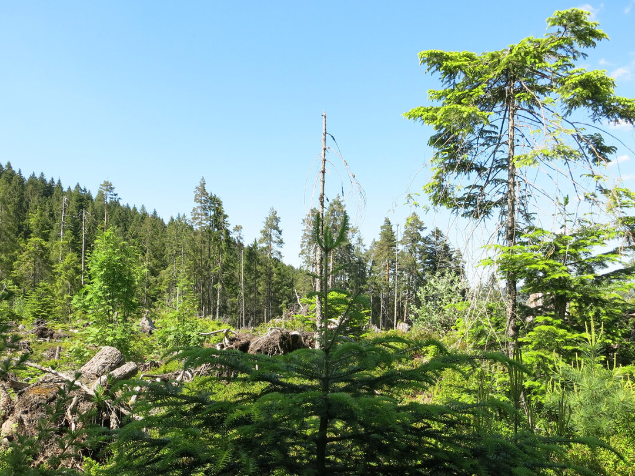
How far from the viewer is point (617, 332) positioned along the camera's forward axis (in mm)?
8002

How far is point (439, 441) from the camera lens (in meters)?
2.23

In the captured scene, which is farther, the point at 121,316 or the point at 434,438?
the point at 121,316

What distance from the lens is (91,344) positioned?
33.5 ft

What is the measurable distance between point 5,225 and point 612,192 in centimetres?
4748

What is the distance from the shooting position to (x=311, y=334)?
13.2m

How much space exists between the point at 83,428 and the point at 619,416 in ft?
22.3

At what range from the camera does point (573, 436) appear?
2.97 m

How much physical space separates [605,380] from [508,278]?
7.72 feet

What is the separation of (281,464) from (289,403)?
1.70ft

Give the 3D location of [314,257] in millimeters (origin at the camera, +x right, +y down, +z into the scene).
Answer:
(-81, 496, 9947)

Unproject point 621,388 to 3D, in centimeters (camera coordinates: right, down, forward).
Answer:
(451, 225, 608)

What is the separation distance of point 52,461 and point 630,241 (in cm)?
849

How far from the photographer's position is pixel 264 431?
2078 mm

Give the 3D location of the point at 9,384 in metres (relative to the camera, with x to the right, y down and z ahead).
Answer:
(-6.12, 2.90, 7.75)

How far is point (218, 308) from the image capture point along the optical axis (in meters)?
38.7

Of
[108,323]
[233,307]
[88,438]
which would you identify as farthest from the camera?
[233,307]

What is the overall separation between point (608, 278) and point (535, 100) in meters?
3.93

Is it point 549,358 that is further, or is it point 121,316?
point 121,316

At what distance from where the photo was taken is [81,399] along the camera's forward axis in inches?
279

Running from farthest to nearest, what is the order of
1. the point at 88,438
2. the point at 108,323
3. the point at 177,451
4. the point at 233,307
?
1. the point at 233,307
2. the point at 108,323
3. the point at 88,438
4. the point at 177,451

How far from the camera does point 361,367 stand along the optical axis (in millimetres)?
2206

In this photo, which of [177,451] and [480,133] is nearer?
[177,451]
